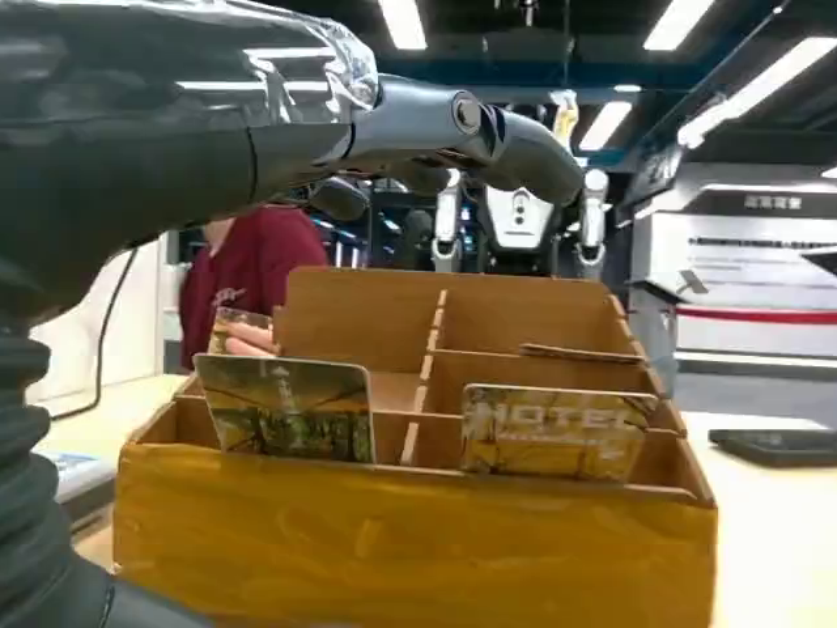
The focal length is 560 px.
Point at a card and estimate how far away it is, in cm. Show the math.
Position in the image: (288, 404)
Endpoints: (207, 401), (370, 414)
Size in the image = sqrt((370 - 207)^2 + (414 - 401)^2) = 164 px
Physical size: about 5.3 cm
Depth = focal length * physical size / size in the image = 560 * 5.3 / 164 = 18.1 cm
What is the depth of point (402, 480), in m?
0.184
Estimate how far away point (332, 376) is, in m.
0.171
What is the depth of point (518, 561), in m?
0.179
